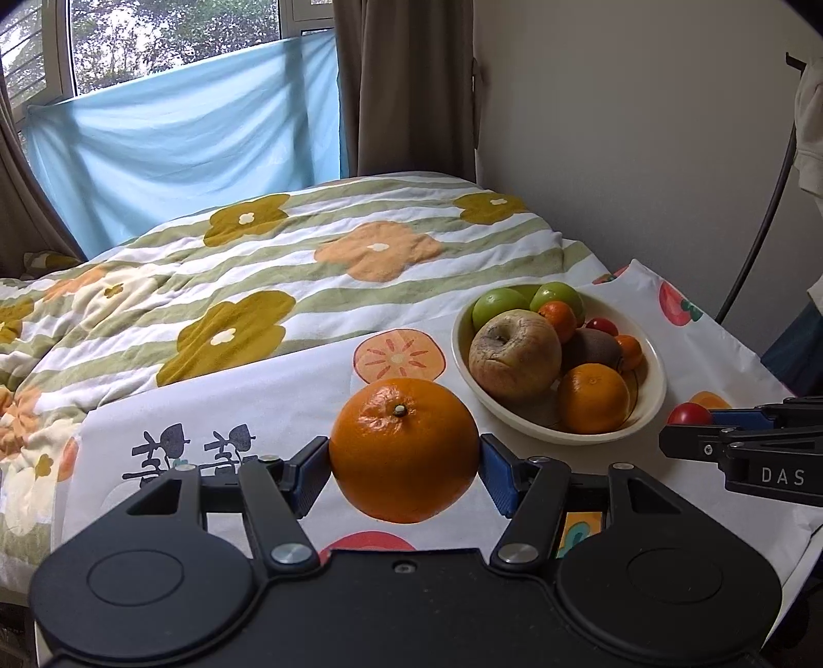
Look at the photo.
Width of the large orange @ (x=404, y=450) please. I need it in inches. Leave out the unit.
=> 2.1
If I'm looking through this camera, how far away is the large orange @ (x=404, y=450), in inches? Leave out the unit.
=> 4.9
